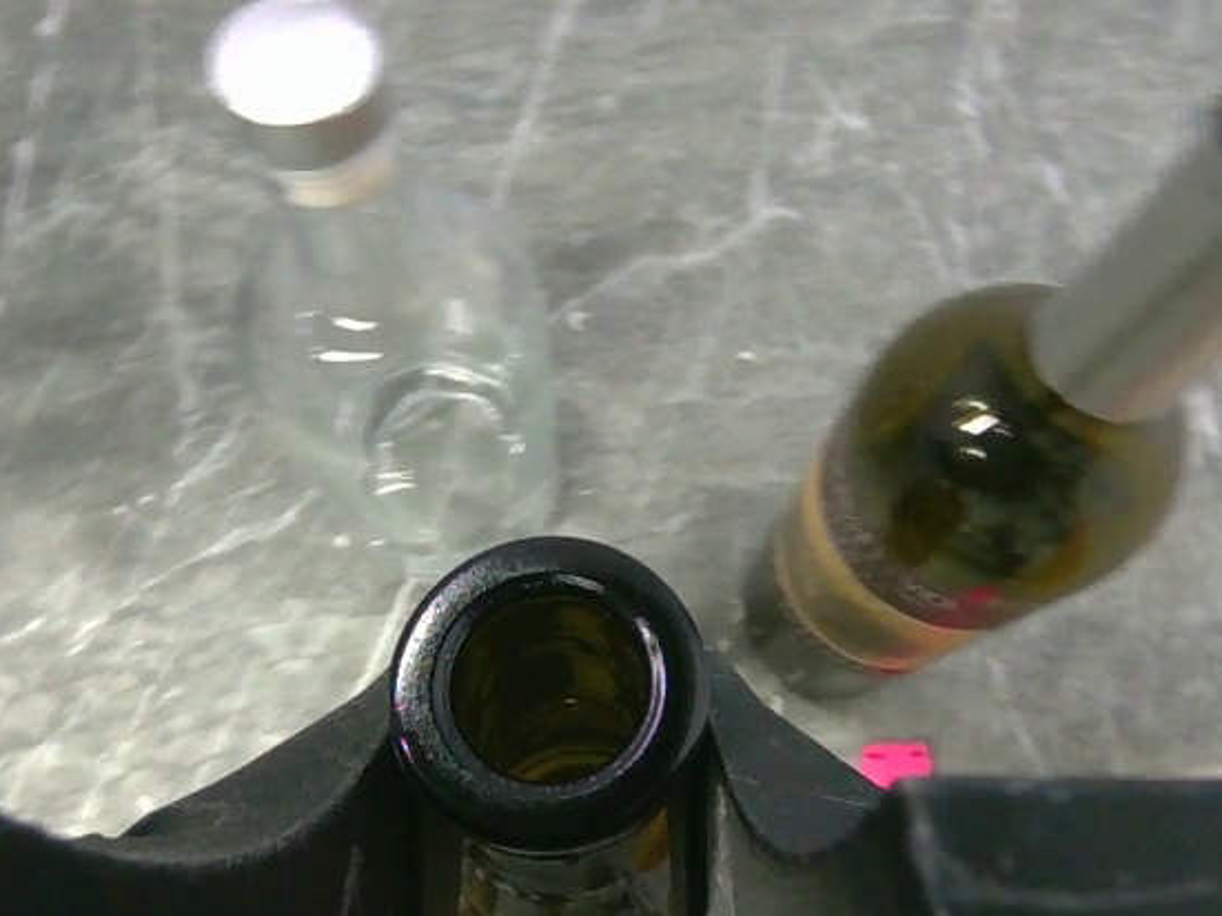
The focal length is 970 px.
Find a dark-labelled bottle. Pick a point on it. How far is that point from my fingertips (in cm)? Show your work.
Where the fingertips would meet: at (576, 649), depth ≈ 14.9 cm
Dark-labelled bottle: at (546, 659), depth ≈ 11.6 cm
Forward = object depth - fingertip depth = 11.6 - 14.9 = -3.3 cm
Right of the fingertips ≈ -0.2 cm
Down from the fingertips ≈ -0.3 cm
Straight-line distance = √(forward² + right² + down²) = √((-3.3)² + (-0.2)² + (-0.3)²) = 3.3 cm
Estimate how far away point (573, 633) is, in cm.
11.0
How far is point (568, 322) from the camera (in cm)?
43.0
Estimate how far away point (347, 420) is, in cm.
27.3
